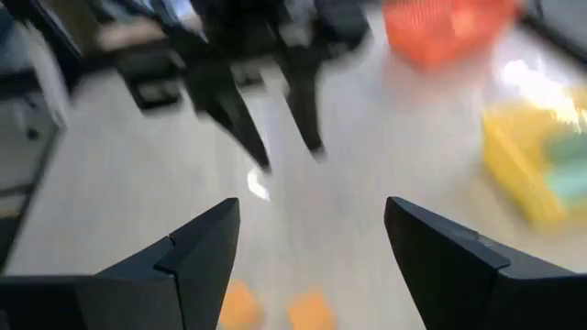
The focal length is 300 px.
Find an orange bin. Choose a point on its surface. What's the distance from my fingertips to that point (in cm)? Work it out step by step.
Where the fingertips would meet: at (320, 212), depth ~ 10.9 cm
Orange bin: at (447, 37), depth ~ 37.7 cm
Forward = object depth - fingertip depth = 37.7 - 10.9 = 26.8 cm
Right of the fingertips ~ 18.8 cm
Down from the fingertips ~ -17.8 cm
Straight-line distance = sqrt(forward**2 + right**2 + down**2) = sqrt(26.8**2 + 18.8**2 + (-17.8)**2) = 37.3 cm
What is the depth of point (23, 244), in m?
0.333
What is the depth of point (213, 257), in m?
0.077
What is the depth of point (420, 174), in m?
0.315
